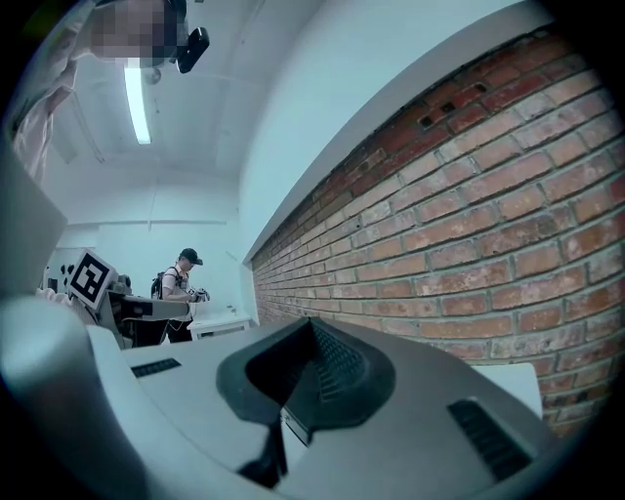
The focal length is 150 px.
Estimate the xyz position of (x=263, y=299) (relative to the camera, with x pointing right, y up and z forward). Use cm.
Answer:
(-59.0, -61.2, 162.9)

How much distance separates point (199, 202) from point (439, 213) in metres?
2.868

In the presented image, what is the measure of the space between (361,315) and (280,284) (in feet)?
2.522

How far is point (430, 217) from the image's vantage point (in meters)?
0.302

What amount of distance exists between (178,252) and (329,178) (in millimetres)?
2363

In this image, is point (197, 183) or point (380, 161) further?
point (197, 183)

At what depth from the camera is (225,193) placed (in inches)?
90.68

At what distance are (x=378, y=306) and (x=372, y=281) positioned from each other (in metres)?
0.080

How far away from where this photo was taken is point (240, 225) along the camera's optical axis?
202.6 cm

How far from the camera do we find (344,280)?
554 millimetres

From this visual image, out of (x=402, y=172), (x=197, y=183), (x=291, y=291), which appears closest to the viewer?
(x=402, y=172)

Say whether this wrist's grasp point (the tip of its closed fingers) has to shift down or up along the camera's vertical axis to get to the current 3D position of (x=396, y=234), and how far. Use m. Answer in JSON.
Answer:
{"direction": "up", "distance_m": 0.088}

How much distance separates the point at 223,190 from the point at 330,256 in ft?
8.486

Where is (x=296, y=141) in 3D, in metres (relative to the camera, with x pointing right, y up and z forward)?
(-0.076, 0.474, 0.574)

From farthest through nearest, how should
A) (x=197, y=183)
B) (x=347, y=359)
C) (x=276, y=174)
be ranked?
(x=197, y=183) → (x=276, y=174) → (x=347, y=359)

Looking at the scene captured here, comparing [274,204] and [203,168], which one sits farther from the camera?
[203,168]

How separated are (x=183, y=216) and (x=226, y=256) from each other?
0.967 meters

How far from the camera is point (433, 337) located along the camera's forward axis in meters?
0.279

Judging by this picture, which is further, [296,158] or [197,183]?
[197,183]

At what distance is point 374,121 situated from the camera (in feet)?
1.081

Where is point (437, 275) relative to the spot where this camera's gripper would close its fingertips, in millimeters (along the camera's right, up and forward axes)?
(302, -16, 183)

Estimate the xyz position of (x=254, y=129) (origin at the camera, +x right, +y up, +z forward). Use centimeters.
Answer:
(-74.8, 149.6, 150.5)

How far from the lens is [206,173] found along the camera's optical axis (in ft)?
7.168

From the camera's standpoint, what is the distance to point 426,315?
0.992ft

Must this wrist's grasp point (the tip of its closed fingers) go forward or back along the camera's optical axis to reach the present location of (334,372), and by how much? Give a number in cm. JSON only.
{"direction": "back", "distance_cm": 3.4}

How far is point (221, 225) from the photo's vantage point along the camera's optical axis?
2.158 m

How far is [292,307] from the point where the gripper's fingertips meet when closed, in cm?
91.8
